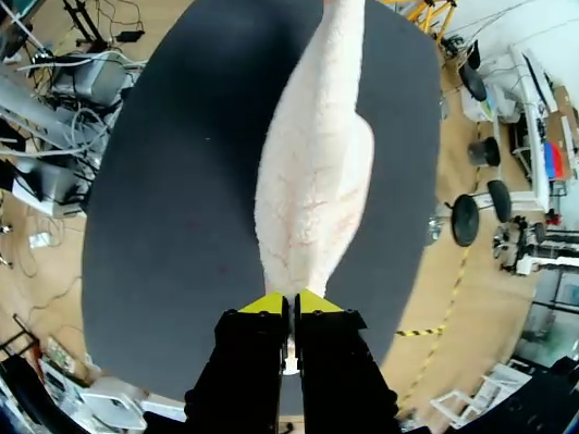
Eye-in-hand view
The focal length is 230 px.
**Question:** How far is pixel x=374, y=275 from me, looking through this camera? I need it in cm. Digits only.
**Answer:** 41.9

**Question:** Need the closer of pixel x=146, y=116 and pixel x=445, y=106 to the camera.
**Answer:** pixel x=146, y=116

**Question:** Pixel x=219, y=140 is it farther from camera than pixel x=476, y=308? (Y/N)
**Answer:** N

